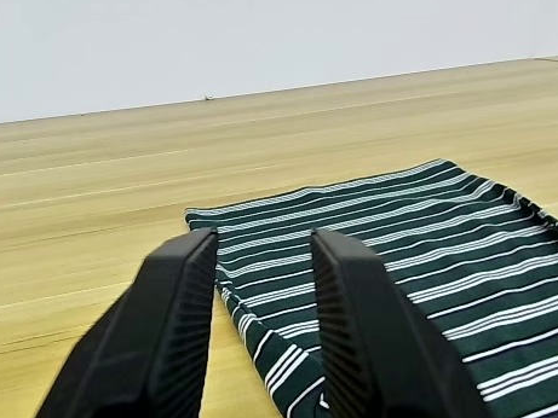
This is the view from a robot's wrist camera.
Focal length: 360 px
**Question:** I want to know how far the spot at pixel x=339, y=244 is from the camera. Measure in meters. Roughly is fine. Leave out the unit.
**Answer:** 0.08

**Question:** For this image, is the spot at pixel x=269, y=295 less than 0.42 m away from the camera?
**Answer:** yes

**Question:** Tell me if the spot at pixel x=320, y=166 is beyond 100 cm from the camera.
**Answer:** no

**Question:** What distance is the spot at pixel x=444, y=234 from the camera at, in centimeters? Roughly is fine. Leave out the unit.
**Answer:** 30

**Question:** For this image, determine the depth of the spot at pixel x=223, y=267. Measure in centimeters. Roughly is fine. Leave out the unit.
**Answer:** 28

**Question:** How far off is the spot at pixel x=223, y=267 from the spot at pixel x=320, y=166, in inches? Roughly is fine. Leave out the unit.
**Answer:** 8

